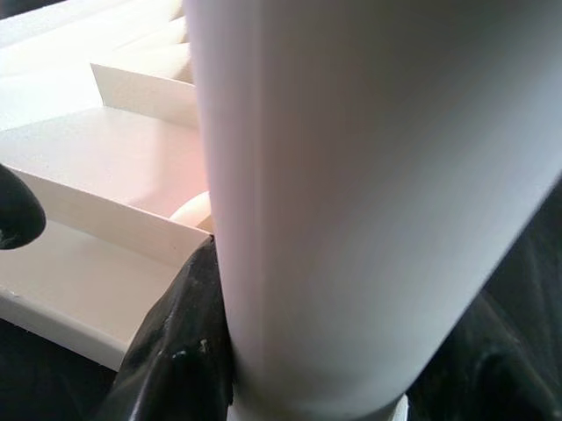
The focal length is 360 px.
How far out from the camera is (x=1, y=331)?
16.8 centimetres

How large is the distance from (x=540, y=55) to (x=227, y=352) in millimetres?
63

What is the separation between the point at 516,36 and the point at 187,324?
0.200 feet

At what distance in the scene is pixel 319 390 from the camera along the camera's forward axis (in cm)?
5.9

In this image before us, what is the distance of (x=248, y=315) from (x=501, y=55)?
0.05 meters

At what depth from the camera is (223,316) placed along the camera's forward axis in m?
0.06

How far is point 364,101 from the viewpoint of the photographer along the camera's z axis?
0.142 feet

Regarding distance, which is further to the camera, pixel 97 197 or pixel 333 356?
pixel 97 197

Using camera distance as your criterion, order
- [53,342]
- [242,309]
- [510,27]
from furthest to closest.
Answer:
1. [53,342]
2. [242,309]
3. [510,27]

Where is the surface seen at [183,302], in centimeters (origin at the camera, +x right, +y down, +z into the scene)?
(-1.8, 1.7, 6.4)

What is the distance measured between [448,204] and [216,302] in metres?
0.04

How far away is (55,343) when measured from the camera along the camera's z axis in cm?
16.7

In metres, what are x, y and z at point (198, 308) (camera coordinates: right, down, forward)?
(-0.015, 0.018, 0.063)

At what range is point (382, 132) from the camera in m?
0.04

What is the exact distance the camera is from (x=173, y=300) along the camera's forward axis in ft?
0.21

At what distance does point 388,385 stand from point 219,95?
5.4cm

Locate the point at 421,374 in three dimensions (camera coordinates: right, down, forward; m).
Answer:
(0.024, 0.029, 0.062)

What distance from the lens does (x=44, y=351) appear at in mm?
164

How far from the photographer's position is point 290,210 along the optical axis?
54 millimetres

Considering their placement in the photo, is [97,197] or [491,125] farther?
[97,197]

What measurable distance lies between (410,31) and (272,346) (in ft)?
0.16

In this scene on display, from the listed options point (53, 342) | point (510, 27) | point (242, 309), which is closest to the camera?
point (510, 27)

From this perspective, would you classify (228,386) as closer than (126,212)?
Yes
